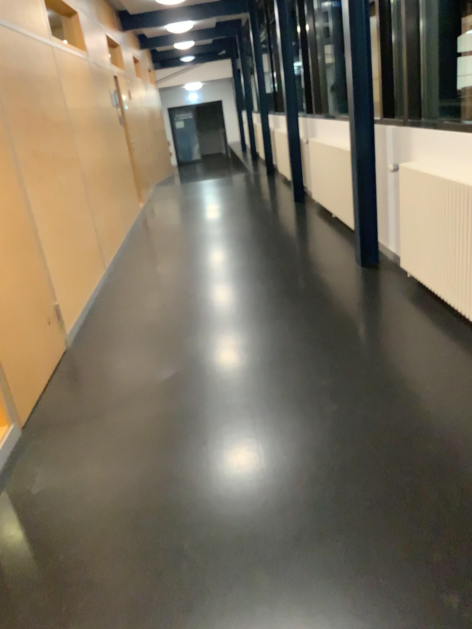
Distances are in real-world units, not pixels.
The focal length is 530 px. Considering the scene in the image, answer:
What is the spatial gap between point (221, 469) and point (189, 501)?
207mm

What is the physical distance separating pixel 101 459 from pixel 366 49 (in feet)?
10.9

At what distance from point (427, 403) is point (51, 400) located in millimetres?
1966

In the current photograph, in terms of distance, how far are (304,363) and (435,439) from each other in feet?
3.00

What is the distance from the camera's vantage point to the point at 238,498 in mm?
1993

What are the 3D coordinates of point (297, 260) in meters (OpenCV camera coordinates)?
(0.56, -0.42, 4.70)

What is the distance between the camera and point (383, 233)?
4383 millimetres

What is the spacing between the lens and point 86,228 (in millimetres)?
4594

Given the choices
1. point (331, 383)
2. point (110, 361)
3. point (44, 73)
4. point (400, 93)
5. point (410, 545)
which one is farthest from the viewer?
point (44, 73)

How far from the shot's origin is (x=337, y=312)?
3545 millimetres

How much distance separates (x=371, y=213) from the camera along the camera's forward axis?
4.20 metres

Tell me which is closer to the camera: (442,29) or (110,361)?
(110,361)

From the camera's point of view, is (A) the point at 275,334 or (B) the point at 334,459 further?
(A) the point at 275,334

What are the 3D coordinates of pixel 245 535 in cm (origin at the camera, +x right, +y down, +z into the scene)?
(4, 79, 182)

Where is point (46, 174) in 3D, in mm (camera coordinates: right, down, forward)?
(-1357, -961, 3799)

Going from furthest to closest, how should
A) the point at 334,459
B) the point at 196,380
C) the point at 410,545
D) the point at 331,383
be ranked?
the point at 196,380 > the point at 331,383 > the point at 334,459 > the point at 410,545

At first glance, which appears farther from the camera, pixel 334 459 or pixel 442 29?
pixel 442 29

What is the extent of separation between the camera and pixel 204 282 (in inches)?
176

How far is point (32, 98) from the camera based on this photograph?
145 inches

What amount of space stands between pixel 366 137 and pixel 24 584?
3624 millimetres

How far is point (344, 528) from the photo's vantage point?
1789mm

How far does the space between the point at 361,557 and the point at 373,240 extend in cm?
302

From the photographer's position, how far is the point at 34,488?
7.21 ft
